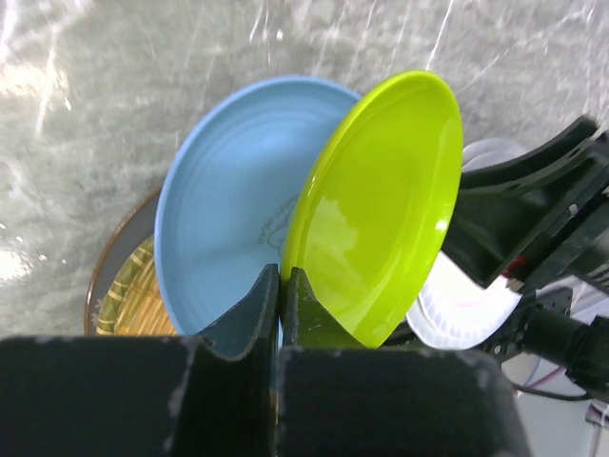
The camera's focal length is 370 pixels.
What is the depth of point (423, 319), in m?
0.329
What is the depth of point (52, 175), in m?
0.211
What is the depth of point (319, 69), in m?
0.280
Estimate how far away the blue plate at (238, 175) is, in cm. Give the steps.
True size ~ 15.2 cm
Edges: (173, 323), (291, 76)
Size in the image = sqrt((291 - 173)**2 + (323 - 76)**2) = 274 px
Depth = focal length * true size / size in the image = 370 * 15.2 / 274 = 20.5 cm
